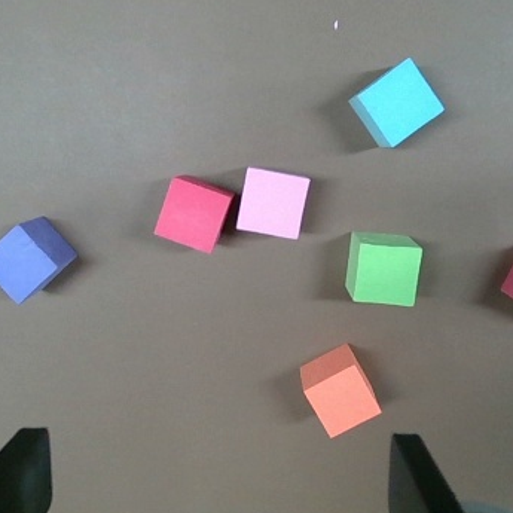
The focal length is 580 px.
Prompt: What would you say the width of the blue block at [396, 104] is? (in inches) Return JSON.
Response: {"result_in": 2.6}

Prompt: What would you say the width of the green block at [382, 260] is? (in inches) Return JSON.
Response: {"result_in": 2.7}

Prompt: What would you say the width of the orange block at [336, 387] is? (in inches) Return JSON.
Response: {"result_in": 2.4}

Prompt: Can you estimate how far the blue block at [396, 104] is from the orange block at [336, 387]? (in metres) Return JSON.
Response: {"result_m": 0.282}

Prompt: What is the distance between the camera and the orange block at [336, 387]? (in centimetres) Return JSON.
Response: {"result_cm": 58.2}

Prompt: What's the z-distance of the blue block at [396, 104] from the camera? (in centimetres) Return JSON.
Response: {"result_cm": 53.3}

